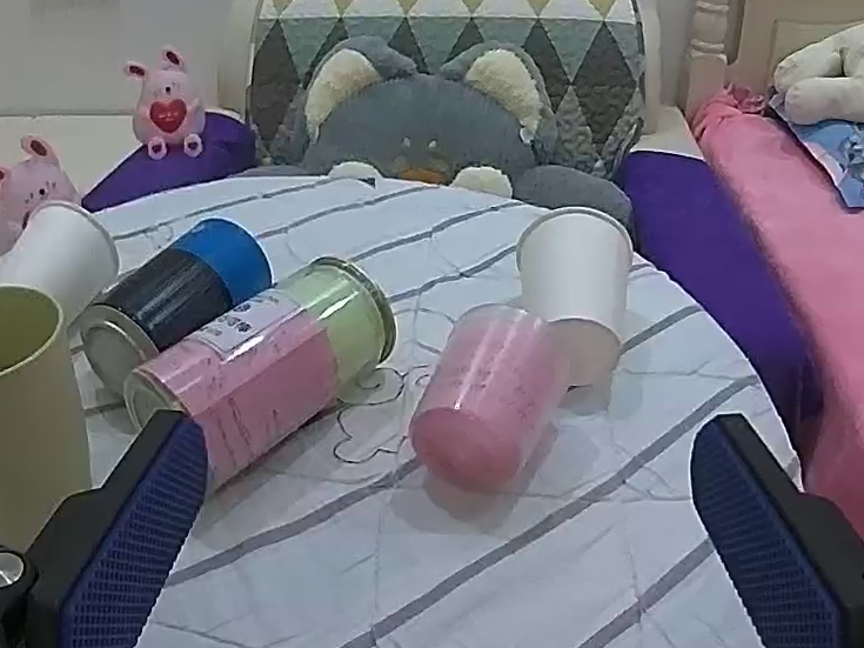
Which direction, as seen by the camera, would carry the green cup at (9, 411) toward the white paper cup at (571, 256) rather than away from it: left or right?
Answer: right
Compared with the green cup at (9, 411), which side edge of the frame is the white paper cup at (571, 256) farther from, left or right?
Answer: left
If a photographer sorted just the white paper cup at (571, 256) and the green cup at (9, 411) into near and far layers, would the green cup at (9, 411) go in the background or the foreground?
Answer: the foreground
